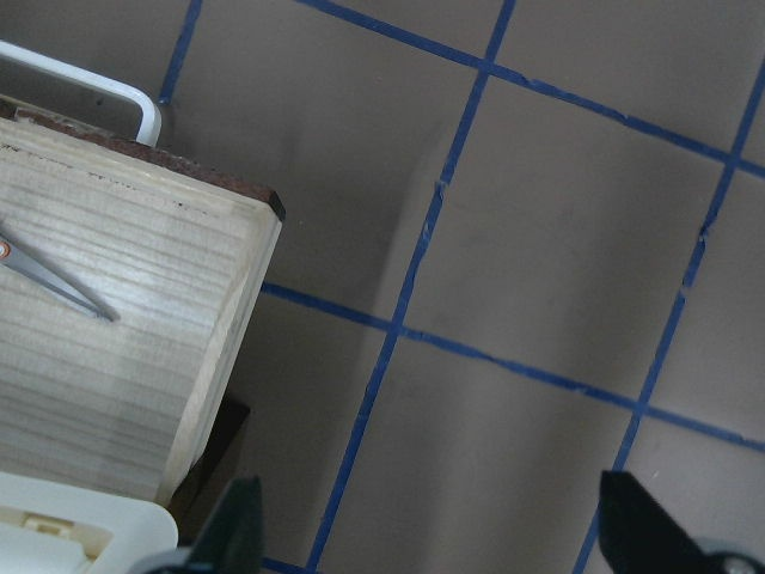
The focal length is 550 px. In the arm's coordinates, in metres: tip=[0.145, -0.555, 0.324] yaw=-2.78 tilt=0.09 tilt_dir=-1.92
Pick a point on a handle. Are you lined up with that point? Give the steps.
Handle: pixel (150, 128)
Spot straight below the gripper: (379, 343)
Offset right in the picture ≈ -0.141 m
Offset up in the picture ≈ 0.151 m
Picture right, in the arm's axes = (cos(yaw), sin(yaw)) = (cos(-2.78), sin(-2.78)) = (-0.935, -0.354)
Picture up, in the arm's axes = (-sin(yaw), cos(yaw)) = (0.354, -0.935)
Move = offset right × picture right + offset up × picture up = -0.141 × (-0.935, -0.354) + 0.151 × (0.354, -0.935) = (0.185, -0.091) m
Target = tip + move = (0.145, -0.555) + (0.185, -0.091) = (0.330, -0.646) m
Distance to move = √(0.185² + (-0.091)²) = 0.206 m
Lined up (within 0.02 m)? 0.206 ≥ 0.02, so no
